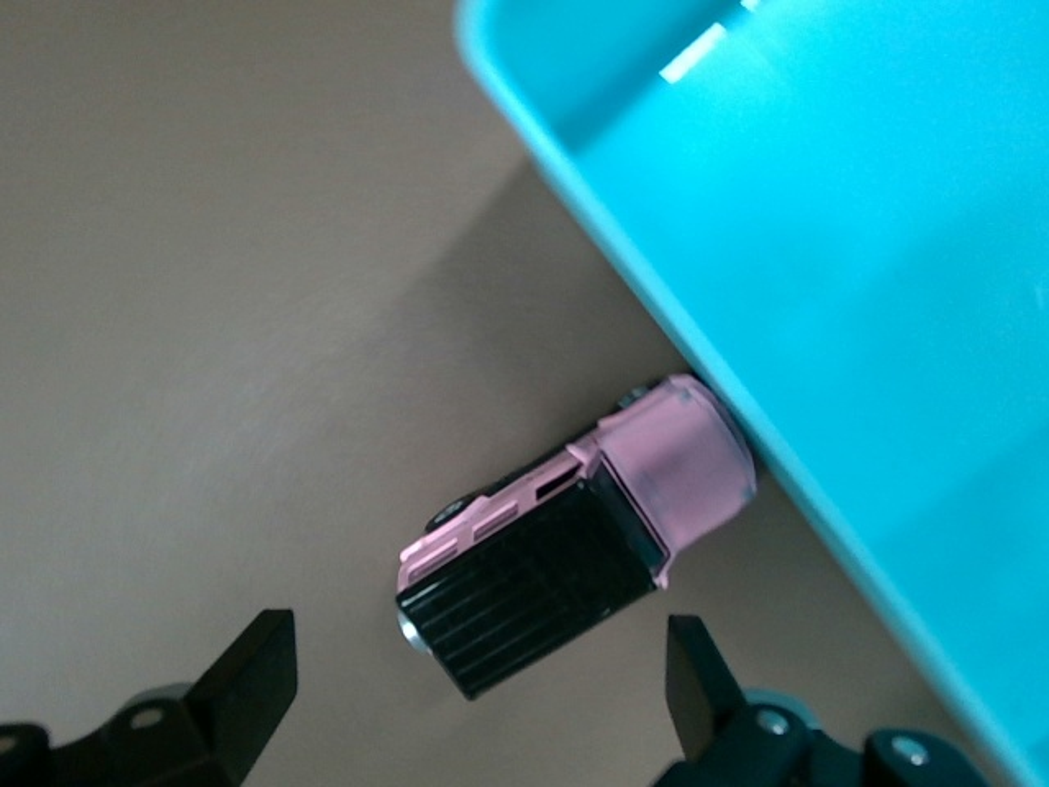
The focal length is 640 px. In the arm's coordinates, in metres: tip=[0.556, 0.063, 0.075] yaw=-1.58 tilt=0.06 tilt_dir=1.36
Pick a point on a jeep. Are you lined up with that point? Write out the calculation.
Jeep: at (574, 550)
Where the gripper would land: (498, 580)
Gap right in the image ≈ 0.023 m
Gap up in the image ≈ 0.009 m
Image right, in the arm's axes = (cos(yaw), sin(yaw)) = (cos(-1.58), sin(-1.58)) = (-0.009, -1.000)
Image up, in the arm's axes = (-sin(yaw), cos(yaw)) = (1.000, -0.009)
Move = gap right × image right + gap up × image up = 0.023 × (-0.009, -1.000) + 0.009 × (1.000, -0.009) = (0.009, -0.023) m
Goal = tip + move = (0.556, 0.063) + (0.009, -0.023) = (0.565, 0.040) m
Distance to move = √(0.009² + (-0.023)²) = 0.025 m
Lined up (within 0.02 m)? 0.025 ≥ 0.02, so no
